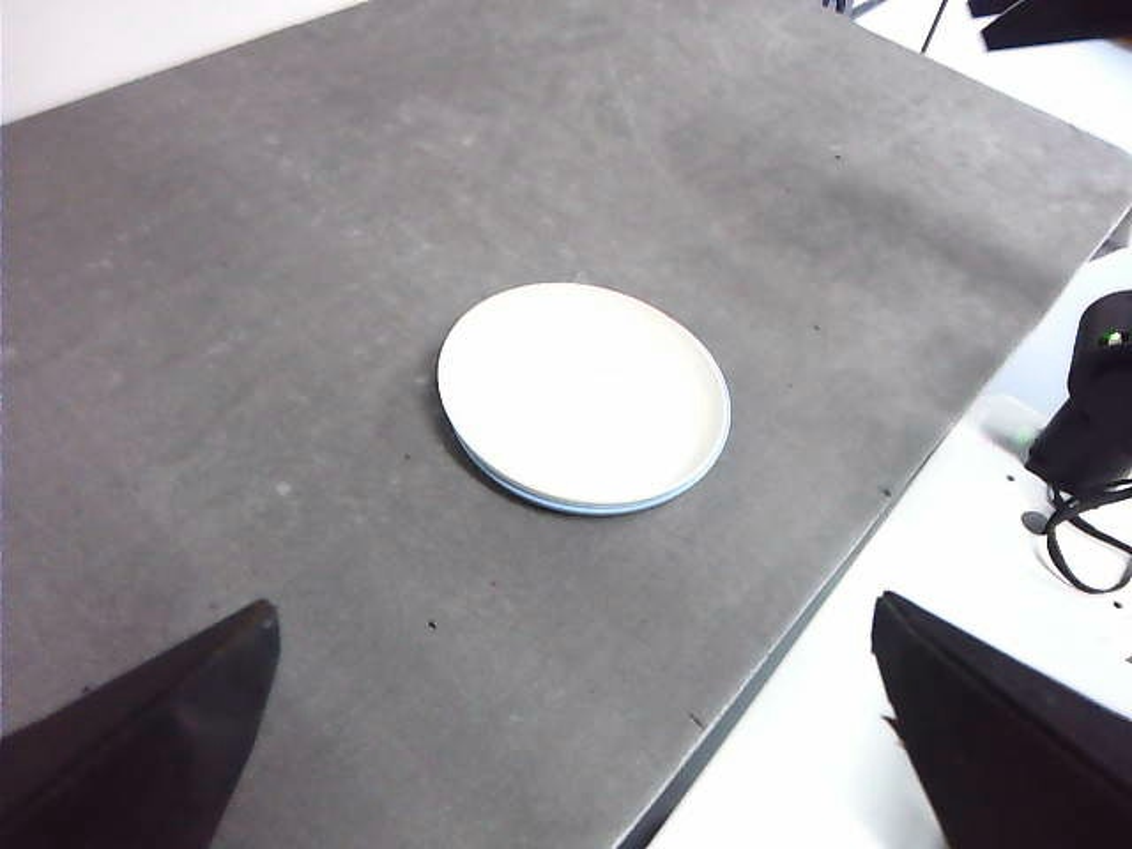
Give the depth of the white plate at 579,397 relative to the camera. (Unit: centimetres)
The range from the camera to the white plate at 579,397 is 58.0 cm.
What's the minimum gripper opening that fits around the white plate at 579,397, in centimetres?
Measured across, the white plate at 579,397 comes to 20.4 cm.
